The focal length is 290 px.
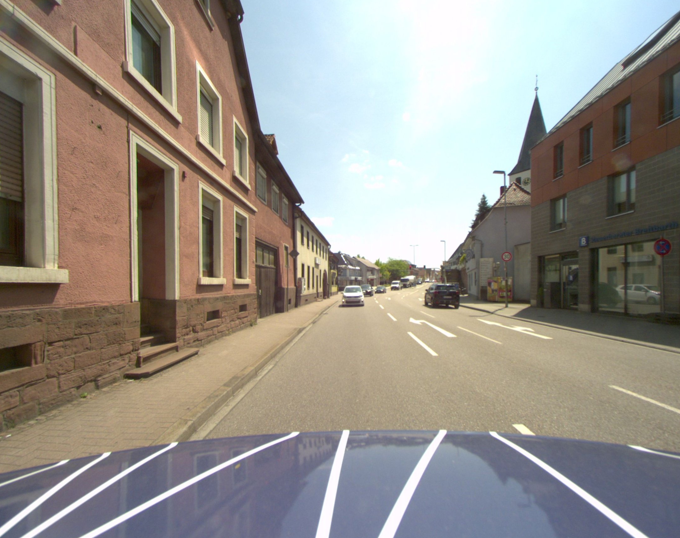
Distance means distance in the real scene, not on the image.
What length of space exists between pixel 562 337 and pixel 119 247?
11020 mm

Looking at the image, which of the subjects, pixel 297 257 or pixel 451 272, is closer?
pixel 297 257

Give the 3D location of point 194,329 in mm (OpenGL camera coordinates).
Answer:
(-3144, -1325, -6183)

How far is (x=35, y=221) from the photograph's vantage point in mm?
3157

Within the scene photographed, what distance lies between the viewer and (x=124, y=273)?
14.3ft

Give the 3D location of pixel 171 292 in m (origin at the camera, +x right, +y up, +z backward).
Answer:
(-3.18, -0.47, -5.45)

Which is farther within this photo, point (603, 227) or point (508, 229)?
point (508, 229)

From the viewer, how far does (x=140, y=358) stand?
4.89 metres

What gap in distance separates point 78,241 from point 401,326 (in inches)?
366

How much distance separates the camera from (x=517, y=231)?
76.9 feet

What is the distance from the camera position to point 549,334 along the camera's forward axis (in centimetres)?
865

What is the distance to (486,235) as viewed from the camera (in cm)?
2431

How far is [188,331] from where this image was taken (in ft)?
19.4

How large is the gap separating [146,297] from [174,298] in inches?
19.4

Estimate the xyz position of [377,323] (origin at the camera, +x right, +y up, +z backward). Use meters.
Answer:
(1.53, -2.25, -11.59)

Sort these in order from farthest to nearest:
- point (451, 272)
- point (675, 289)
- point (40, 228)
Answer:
point (451, 272)
point (675, 289)
point (40, 228)

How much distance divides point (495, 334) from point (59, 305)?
9733 mm

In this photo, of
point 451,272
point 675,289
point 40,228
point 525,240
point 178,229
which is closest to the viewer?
point 40,228

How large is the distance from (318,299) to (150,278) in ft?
66.5

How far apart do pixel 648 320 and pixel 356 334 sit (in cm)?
1044

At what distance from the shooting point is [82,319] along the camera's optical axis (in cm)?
365

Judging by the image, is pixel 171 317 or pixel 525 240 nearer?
pixel 171 317

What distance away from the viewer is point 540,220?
16.6m
